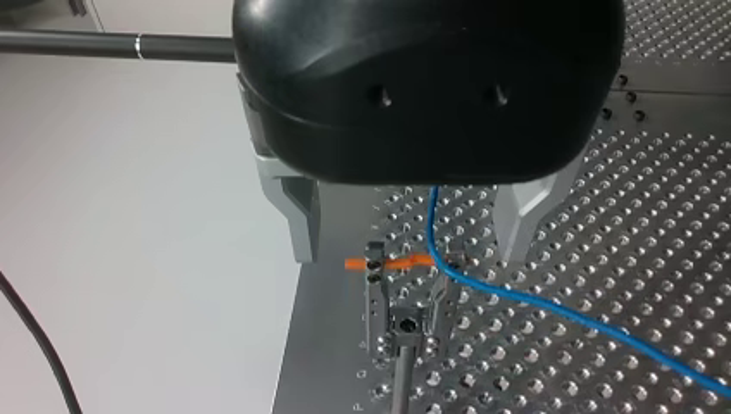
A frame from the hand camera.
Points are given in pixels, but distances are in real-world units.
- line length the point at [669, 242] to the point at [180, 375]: 0.35 meters
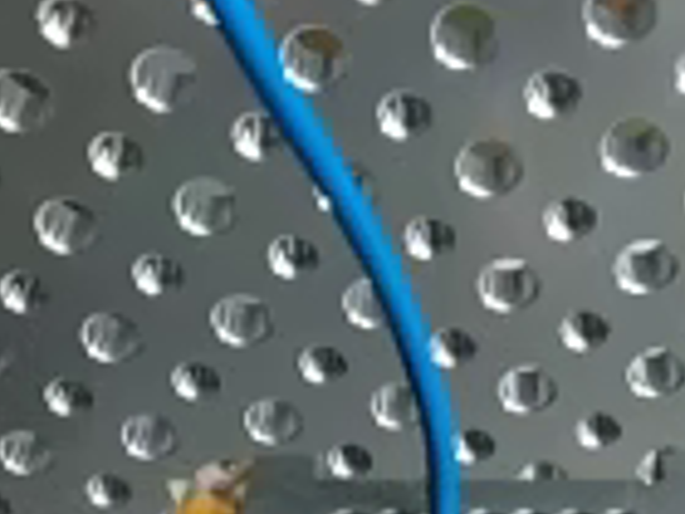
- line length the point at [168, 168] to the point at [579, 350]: 0.07 meters
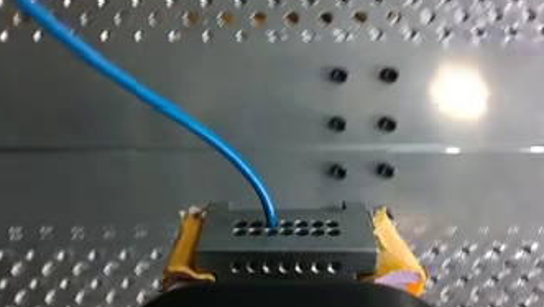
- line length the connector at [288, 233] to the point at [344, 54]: 0.20 meters
